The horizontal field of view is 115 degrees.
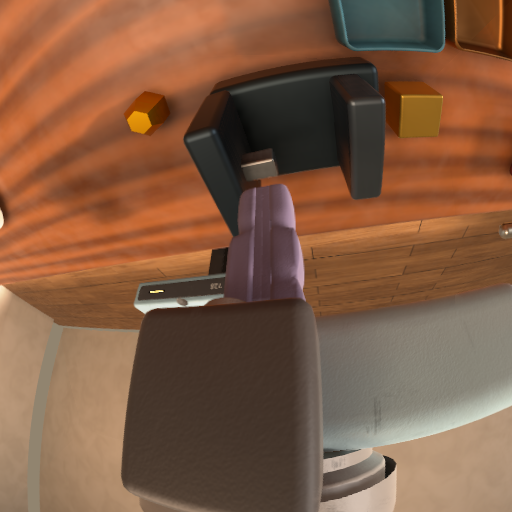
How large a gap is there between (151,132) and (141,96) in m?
0.038

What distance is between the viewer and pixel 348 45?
13.5cm

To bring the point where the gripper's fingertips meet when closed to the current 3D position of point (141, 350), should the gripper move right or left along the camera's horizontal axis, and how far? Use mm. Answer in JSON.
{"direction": "left", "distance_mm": 26}

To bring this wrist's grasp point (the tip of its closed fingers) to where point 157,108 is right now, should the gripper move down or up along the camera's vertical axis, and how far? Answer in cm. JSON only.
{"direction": "up", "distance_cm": 10.6}

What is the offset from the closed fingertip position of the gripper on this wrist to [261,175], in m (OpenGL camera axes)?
(-0.002, 0.030, -0.059)

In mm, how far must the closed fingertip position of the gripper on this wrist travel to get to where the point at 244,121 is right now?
114

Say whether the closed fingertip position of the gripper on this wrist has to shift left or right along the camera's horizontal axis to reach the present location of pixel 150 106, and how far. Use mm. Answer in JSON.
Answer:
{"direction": "left", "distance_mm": 100}

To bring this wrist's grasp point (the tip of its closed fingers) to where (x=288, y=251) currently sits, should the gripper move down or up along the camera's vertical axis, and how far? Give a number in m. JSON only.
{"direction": "down", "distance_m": 0.025}

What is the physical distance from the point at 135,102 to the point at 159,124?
0.105 feet

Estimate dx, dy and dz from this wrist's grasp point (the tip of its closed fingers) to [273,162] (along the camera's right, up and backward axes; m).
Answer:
(0.006, 0.037, -0.050)

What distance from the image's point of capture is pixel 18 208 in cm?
31.5

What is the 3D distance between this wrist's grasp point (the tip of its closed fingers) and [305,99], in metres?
0.116

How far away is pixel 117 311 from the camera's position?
2818 millimetres

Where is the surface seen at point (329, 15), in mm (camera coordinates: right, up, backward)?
(60, 196, -137)

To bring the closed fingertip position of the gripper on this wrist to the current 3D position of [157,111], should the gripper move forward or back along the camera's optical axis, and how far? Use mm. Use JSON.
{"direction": "forward", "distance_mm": 78}

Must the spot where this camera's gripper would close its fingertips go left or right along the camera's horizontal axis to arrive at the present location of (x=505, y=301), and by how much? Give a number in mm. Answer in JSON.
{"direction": "right", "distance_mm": 56}

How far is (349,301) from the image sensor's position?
2336 millimetres

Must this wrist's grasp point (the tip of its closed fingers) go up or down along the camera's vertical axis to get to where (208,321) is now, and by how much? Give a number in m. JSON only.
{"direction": "down", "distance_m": 0.037}

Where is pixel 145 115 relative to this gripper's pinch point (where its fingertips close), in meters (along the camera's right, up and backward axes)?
(-0.104, 0.098, -0.072)

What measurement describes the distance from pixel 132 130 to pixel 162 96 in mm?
44
